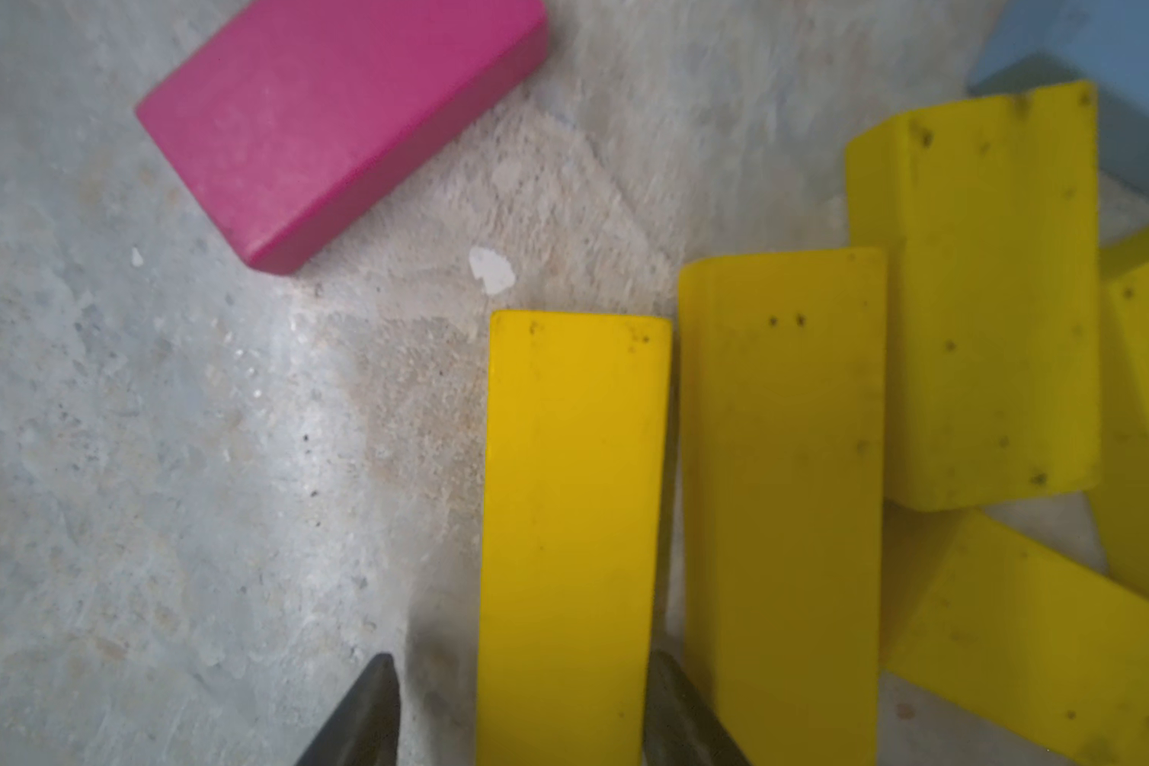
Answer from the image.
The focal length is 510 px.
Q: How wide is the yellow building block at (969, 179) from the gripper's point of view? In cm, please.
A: Maybe 3.2 centimeters.
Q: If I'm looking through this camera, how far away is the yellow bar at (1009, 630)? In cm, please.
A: The camera is 8.9 centimeters from the yellow bar at (1009, 630).
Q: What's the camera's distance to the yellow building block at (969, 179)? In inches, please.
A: Maybe 3.2 inches.
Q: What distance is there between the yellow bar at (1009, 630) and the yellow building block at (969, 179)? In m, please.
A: Approximately 0.072 meters.
